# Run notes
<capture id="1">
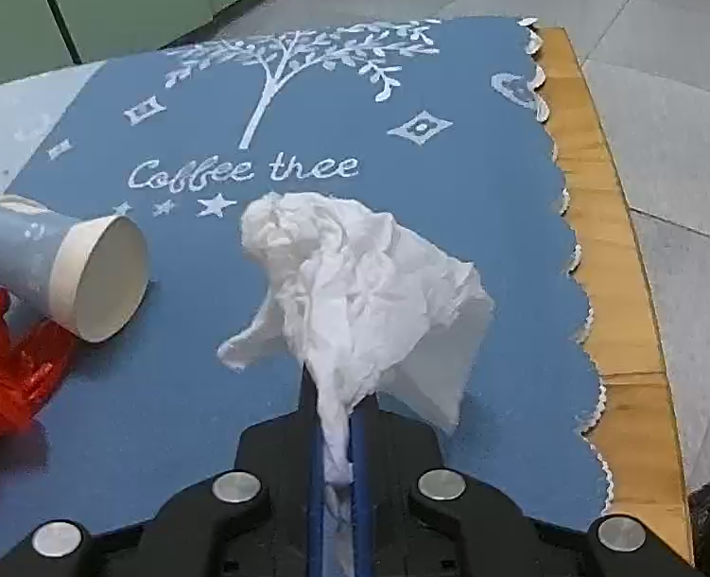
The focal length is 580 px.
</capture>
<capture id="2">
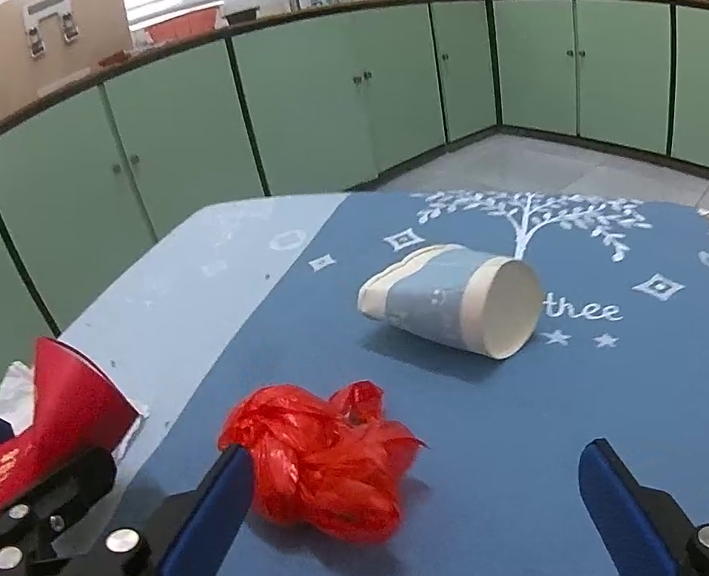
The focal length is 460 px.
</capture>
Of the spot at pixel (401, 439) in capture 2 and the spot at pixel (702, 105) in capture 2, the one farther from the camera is the spot at pixel (702, 105) in capture 2.
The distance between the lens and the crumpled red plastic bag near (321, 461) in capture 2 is 14.9 cm.
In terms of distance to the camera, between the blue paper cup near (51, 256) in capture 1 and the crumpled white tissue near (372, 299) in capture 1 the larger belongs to the blue paper cup.
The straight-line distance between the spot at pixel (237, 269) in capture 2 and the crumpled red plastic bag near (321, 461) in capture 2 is 24.8 cm.
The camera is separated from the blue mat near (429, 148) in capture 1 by 27.4 cm.
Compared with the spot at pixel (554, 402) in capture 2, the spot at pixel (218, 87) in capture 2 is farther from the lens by 114.5 cm.
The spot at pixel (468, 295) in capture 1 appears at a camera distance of 12.8 cm.
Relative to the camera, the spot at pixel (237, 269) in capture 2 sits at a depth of 37.0 cm.
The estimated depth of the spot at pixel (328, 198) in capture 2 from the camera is 44.6 cm.
